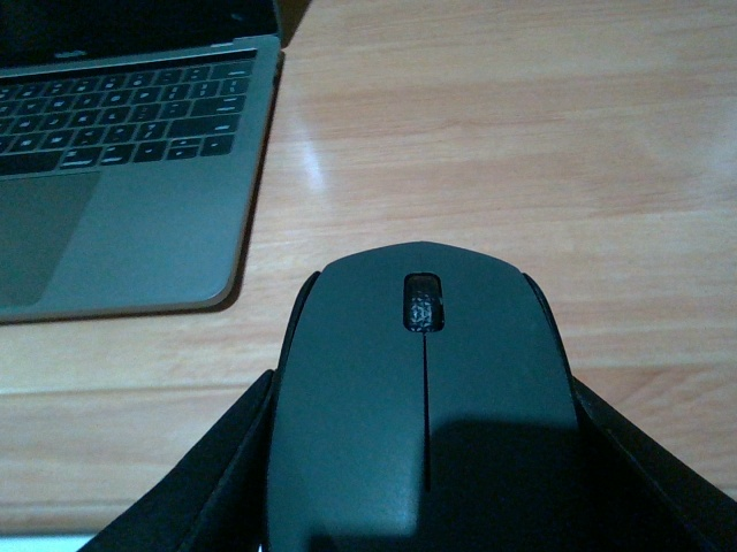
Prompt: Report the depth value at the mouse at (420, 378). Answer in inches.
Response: Its depth is about 3.2in.

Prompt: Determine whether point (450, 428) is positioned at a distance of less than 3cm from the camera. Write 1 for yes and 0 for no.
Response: 0

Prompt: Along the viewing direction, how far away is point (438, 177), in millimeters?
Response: Looks like 225mm.

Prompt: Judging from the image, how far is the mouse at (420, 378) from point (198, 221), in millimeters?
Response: It's about 167mm.

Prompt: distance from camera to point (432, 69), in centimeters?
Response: I'd estimate 27.8cm.

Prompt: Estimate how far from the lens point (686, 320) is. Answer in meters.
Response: 0.167m from the camera.

